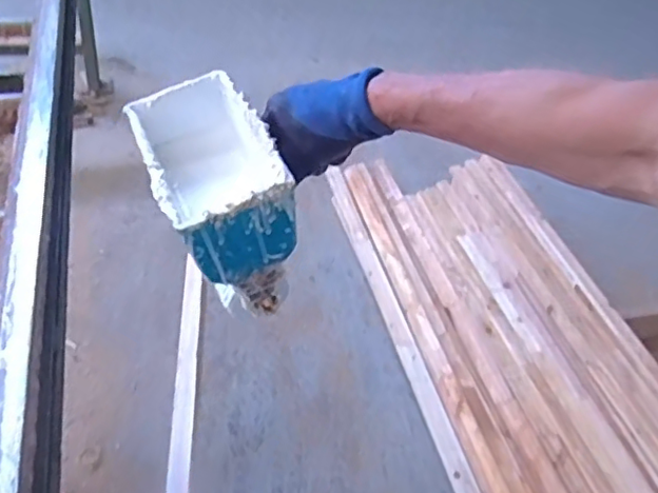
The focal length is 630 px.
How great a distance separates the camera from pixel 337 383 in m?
1.69

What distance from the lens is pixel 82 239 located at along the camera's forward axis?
6.535 feet

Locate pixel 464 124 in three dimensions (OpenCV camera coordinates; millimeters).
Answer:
(104, -94, 484)

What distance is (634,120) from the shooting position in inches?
15.89

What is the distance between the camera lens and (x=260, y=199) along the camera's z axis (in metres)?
0.48

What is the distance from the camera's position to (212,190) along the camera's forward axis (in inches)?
23.34

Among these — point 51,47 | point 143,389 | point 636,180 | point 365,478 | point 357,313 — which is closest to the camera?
point 636,180

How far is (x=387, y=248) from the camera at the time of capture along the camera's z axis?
198.6 cm

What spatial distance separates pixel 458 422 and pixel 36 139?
3.851ft

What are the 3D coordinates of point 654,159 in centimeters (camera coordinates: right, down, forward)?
(20.4, -5.5, 39.6)

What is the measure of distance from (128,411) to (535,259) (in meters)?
1.25

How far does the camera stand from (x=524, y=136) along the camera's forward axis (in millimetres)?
454

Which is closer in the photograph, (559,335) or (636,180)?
(636,180)

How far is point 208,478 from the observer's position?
1413 millimetres

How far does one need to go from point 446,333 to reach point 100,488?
96.0 centimetres

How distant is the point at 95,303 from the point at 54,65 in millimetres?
910

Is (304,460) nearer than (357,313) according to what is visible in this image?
Yes

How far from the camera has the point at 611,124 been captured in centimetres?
41.3

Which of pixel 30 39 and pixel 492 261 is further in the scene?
pixel 492 261

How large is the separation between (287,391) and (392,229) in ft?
2.30

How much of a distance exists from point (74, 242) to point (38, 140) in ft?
3.76

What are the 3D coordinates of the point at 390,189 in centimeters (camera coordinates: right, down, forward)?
(22.3, -20.8, 227.8)

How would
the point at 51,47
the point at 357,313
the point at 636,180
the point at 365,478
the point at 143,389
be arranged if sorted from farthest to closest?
the point at 357,313 > the point at 143,389 > the point at 365,478 > the point at 51,47 > the point at 636,180
